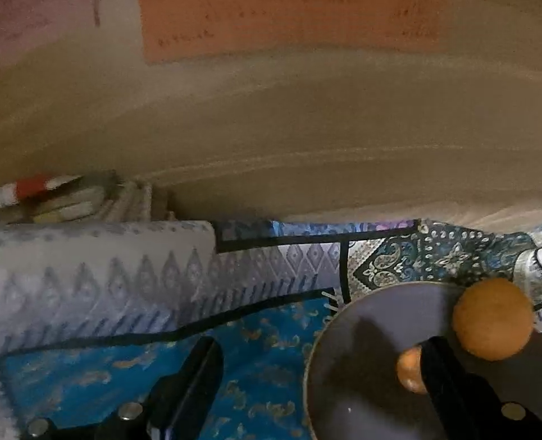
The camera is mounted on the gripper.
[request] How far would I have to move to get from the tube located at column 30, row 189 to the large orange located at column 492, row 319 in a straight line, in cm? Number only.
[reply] 34
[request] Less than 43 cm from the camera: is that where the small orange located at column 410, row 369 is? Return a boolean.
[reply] true
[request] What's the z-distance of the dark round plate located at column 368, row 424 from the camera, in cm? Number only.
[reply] 19
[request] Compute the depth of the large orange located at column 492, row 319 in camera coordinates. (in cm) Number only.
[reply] 19
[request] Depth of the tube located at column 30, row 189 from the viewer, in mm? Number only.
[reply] 210
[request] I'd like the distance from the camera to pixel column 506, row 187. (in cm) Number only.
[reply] 29
